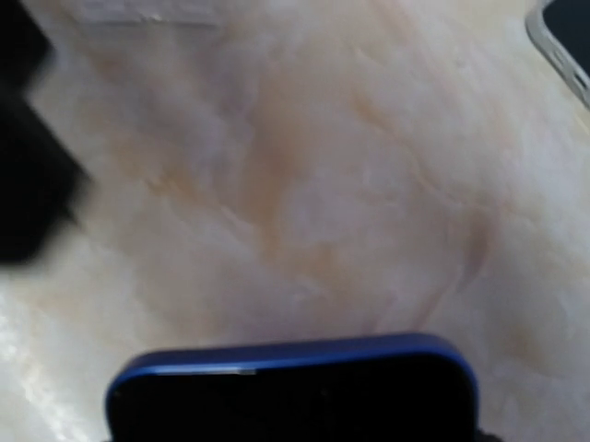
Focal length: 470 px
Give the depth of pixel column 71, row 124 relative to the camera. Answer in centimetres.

It's roughly 14.9 cm from the lens.

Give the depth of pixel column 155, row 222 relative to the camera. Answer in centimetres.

It's roughly 14.7 cm from the lens.

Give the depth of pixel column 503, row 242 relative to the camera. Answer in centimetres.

It's roughly 16.4 cm from the lens.

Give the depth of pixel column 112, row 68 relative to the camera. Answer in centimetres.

It's roughly 15.5 cm from the lens.

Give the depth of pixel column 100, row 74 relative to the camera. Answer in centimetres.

It's roughly 15.4 cm from the lens.

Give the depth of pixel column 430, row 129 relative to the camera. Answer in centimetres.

It's roughly 16.9 cm from the lens.

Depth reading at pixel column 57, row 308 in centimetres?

Maybe 13.7 cm.

